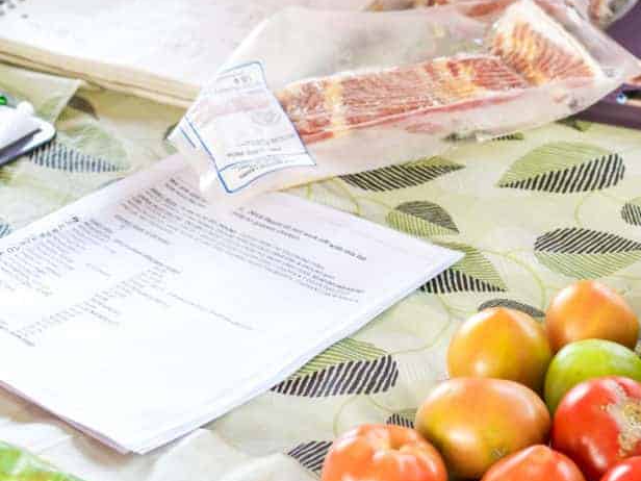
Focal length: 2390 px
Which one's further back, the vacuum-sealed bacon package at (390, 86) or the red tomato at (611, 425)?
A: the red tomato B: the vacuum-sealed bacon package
B
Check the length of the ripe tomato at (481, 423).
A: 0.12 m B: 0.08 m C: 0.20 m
B
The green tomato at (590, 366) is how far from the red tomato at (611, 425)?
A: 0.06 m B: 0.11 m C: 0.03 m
A
